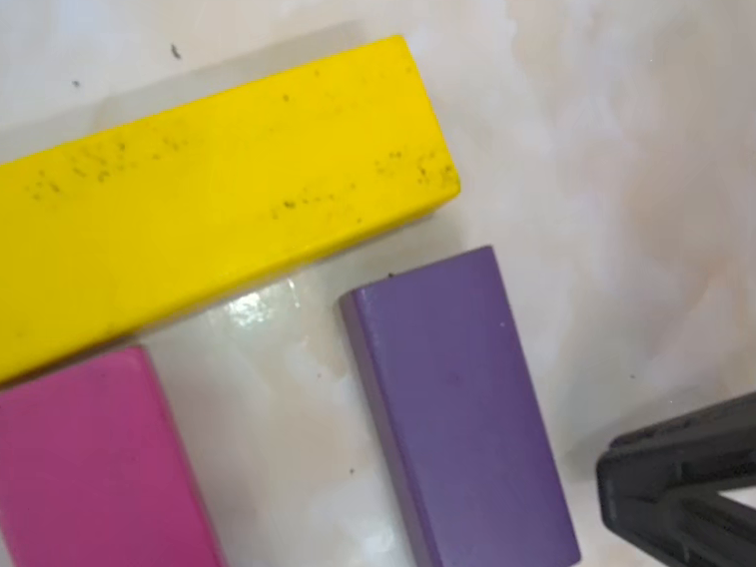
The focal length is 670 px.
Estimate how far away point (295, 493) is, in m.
0.13
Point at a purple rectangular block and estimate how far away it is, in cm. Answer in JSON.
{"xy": [432, 328], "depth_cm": 12.1}
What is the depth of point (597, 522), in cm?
14.6
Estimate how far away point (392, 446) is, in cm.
12.3
